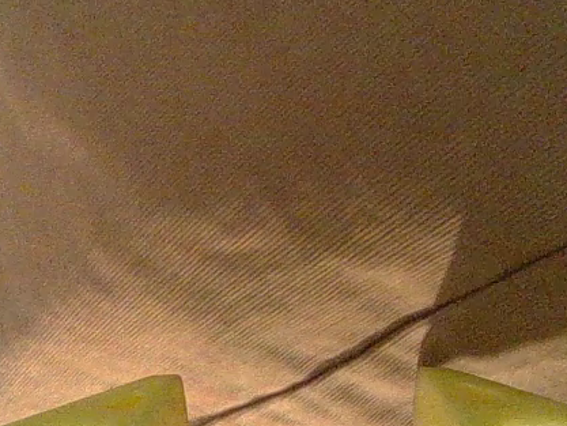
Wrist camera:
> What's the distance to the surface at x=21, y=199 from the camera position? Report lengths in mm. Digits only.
135
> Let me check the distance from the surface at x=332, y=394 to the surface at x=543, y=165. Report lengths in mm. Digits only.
62
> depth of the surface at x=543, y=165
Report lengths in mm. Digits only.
80
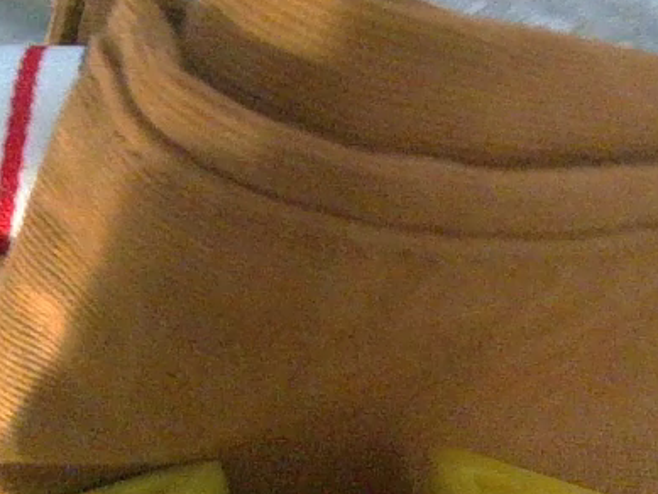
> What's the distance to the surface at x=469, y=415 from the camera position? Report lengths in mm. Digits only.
100
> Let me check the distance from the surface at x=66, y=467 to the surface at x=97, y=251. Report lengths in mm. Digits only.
26
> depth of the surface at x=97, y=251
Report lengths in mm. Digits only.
75
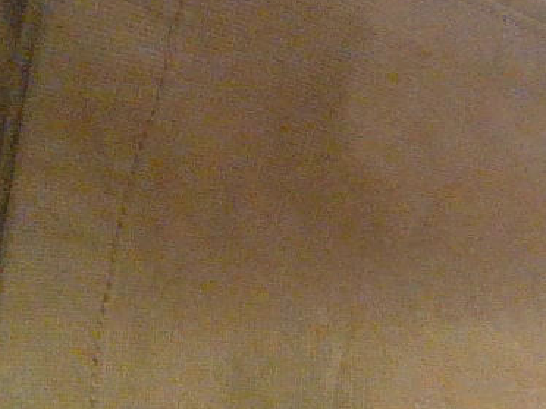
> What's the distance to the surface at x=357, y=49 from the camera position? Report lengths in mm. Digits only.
127
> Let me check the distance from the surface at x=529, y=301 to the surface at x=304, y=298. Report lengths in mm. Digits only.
72
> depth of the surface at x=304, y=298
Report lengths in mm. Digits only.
125
